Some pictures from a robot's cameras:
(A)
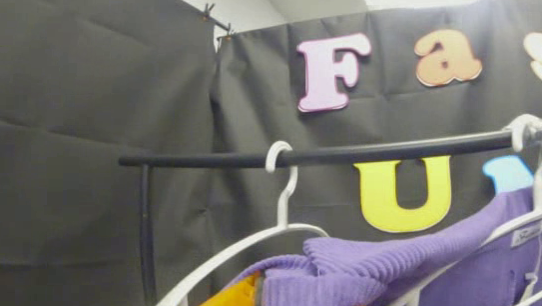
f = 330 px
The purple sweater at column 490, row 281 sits 193 millimetres from the camera.
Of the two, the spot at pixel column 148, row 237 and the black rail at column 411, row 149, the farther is the spot at pixel column 148, row 237.
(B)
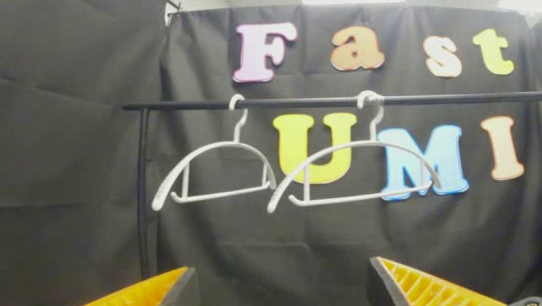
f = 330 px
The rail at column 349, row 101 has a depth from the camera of 526 millimetres.
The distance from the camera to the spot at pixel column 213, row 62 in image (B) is 1357 millimetres.
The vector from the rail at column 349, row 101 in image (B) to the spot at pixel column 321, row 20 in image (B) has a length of 998 millimetres.
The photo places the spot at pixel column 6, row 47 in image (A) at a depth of 587 millimetres.
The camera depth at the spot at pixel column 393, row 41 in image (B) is 1249 millimetres.
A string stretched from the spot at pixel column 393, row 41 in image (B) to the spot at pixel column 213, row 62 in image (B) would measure 820 millimetres.
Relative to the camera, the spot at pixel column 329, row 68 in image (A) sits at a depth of 1094 millimetres.
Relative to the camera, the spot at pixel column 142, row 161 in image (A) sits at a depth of 422 millimetres.
